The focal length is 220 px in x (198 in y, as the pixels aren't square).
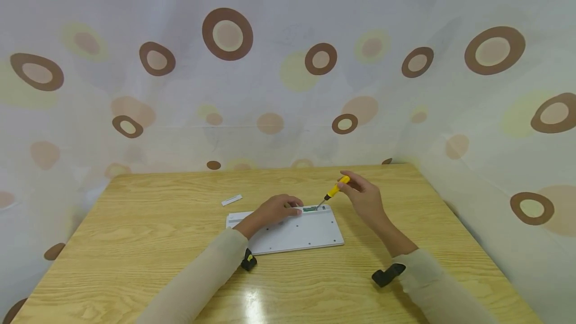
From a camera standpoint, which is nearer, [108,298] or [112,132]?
[108,298]

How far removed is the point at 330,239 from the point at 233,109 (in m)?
0.435

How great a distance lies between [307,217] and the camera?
1.883ft

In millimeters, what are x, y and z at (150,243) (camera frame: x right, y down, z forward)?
(-318, 216, 538)

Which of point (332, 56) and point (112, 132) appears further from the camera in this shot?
point (112, 132)

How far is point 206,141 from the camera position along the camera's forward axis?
645 millimetres

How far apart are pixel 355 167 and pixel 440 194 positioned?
0.254 metres

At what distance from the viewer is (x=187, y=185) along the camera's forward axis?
681 mm

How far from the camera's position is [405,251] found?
0.425 metres

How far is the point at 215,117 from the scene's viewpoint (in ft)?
1.944

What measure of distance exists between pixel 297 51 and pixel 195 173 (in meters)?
0.491

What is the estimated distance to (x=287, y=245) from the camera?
1.723 feet

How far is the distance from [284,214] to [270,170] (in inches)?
8.10

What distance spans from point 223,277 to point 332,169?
476mm

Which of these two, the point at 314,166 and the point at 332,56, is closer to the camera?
the point at 332,56

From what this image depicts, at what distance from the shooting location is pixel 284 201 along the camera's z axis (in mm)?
554

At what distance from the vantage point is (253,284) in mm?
469

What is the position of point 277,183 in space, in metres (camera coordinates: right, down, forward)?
(-0.017, 0.071, 0.694)

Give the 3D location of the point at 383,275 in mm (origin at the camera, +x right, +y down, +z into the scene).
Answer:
(197, 244, 434)

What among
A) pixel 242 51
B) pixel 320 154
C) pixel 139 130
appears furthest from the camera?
pixel 320 154

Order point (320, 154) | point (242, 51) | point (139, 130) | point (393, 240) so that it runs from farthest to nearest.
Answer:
1. point (320, 154)
2. point (139, 130)
3. point (242, 51)
4. point (393, 240)

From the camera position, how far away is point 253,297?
1.469 ft

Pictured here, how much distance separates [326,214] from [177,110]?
48.5 cm
